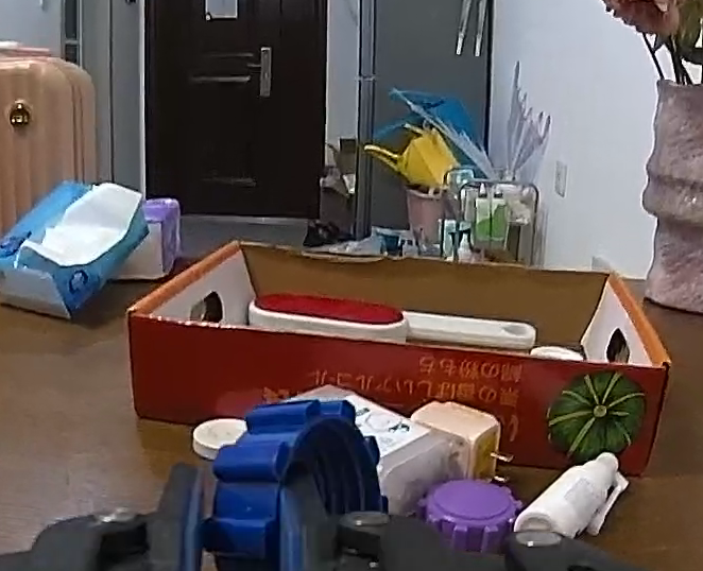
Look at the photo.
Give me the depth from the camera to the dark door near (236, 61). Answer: Approximately 4.95 metres.
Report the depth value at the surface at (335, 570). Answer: I'd say 0.10 metres.
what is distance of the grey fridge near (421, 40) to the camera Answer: Looks like 3.25 metres.
